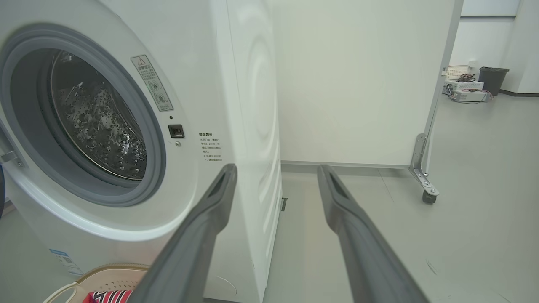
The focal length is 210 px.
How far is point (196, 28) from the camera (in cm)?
22.9
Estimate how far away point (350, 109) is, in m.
0.833
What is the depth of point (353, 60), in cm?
74.3
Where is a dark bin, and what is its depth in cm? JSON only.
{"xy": [492, 79], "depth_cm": 208.4}
